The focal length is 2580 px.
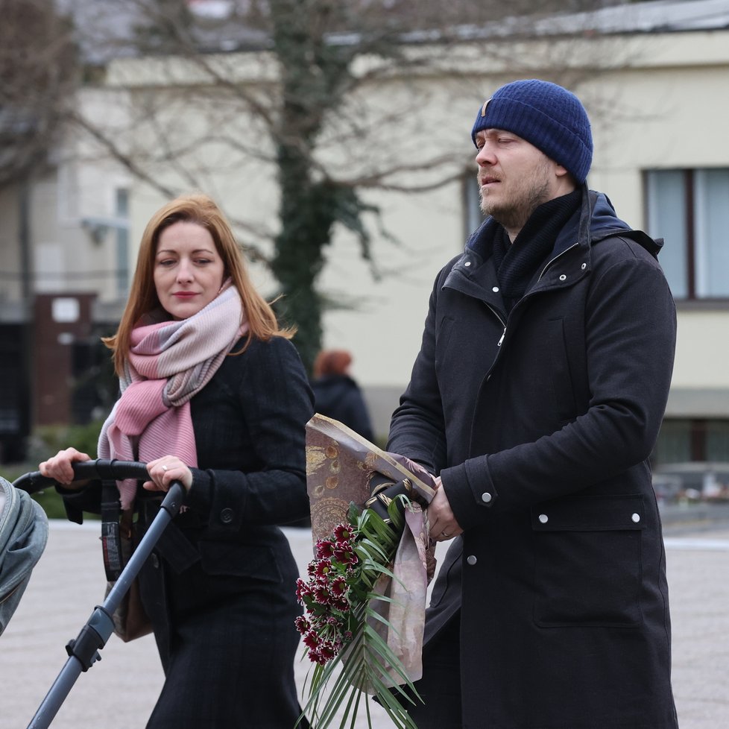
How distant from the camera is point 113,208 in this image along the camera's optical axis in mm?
59336

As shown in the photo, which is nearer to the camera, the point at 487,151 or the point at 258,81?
the point at 487,151

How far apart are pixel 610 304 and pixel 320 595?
0.92 m

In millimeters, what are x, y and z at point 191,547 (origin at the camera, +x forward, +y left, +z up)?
(7479, 500, -531)

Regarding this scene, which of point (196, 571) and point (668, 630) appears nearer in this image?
point (668, 630)

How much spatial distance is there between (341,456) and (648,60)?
26971 millimetres

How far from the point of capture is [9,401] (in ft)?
168

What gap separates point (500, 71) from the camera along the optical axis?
27.5 metres

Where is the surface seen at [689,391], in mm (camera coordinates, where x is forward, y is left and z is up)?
(33644, -4234, -355)

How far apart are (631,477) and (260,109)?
841 inches

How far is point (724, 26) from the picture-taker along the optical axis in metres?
32.8

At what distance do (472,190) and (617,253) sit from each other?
93.3 ft

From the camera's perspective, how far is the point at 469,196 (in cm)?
3443

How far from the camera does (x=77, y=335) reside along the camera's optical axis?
48617mm

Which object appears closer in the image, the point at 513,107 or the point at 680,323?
the point at 513,107

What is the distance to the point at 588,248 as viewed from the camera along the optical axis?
5.91 metres

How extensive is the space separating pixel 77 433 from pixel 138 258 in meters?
19.5

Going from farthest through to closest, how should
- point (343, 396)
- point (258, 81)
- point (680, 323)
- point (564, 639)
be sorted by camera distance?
point (680, 323)
point (258, 81)
point (343, 396)
point (564, 639)

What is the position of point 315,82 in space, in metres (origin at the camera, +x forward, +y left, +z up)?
(26.76, 0.51, 2.93)

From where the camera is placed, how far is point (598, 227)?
238 inches

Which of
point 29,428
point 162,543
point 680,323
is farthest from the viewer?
point 29,428

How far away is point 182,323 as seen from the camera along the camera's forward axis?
7661 mm

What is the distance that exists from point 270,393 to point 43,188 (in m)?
49.3
